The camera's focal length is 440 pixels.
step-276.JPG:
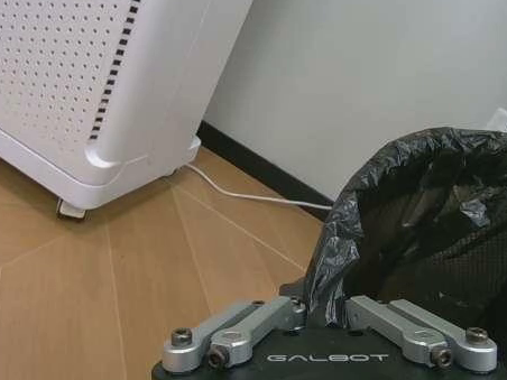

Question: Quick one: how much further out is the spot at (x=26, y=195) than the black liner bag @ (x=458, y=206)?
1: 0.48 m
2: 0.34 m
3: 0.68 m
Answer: 1

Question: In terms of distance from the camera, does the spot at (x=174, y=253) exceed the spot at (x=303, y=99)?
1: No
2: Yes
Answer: 1

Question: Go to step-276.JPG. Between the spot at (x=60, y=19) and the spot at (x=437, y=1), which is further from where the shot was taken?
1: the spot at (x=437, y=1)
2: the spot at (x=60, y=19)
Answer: 1

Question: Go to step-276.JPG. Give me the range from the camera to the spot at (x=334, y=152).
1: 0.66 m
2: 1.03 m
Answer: 2

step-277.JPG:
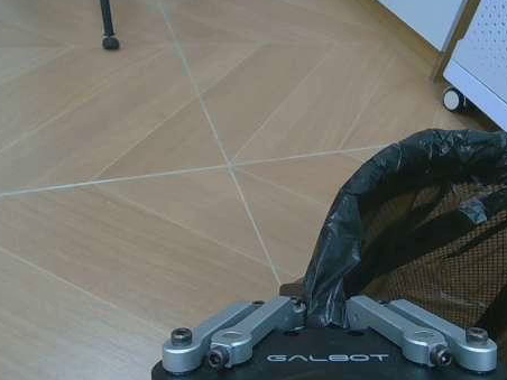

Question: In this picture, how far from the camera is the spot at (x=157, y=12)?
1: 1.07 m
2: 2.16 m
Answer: 1

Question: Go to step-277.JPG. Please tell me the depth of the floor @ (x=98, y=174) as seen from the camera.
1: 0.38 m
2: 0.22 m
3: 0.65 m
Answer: 3

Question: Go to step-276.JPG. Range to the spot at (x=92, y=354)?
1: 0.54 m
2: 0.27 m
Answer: 1

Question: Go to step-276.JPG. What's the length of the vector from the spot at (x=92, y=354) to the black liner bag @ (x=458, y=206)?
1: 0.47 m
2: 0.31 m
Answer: 1

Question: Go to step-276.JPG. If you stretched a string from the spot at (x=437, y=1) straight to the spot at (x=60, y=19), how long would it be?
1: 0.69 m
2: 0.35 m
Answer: 1

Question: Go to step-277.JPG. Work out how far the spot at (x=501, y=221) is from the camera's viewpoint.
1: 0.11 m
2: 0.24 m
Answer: 2

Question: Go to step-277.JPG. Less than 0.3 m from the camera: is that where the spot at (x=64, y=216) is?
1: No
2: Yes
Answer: 1

